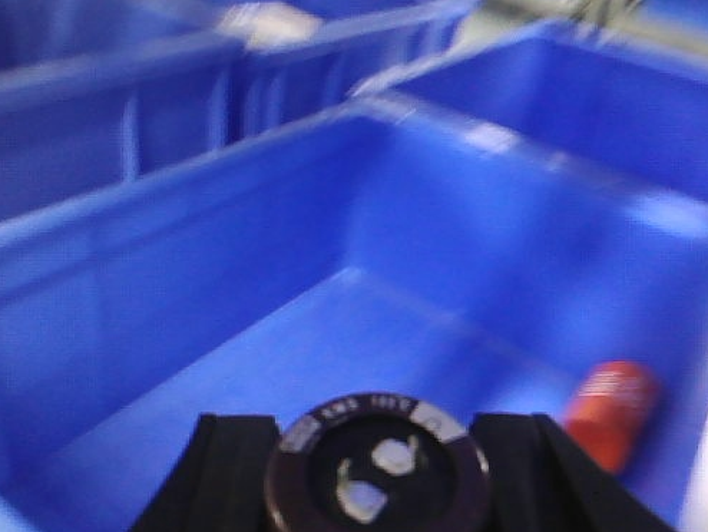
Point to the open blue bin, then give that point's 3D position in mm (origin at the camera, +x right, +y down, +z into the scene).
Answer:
(174, 260), at (-107, -3, 425)

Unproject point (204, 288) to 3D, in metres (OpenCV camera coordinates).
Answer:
(-0.097, 0.015, 0.461)

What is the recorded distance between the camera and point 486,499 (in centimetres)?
8.4

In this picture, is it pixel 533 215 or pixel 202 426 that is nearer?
pixel 202 426

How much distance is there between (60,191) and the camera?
514 mm

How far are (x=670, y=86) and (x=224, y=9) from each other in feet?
1.81

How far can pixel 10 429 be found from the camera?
0.38m

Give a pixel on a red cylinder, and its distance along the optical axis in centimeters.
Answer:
(612, 405), 46.1 centimeters

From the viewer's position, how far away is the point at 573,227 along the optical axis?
0.49 meters

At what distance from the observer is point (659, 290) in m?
0.47

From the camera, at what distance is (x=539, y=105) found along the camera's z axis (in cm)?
84.8

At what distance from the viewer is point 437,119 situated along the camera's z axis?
1.782 ft

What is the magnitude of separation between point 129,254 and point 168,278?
0.129 feet

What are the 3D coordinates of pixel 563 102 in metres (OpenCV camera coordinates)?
(0.248, -0.193, 0.837)

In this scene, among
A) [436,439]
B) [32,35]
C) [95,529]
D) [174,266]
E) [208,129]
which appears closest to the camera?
[436,439]

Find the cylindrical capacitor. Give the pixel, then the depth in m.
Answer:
(380, 488), 0.089 m

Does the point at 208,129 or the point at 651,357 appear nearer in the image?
the point at 651,357

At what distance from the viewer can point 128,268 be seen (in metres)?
0.40

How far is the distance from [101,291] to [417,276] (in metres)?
0.28
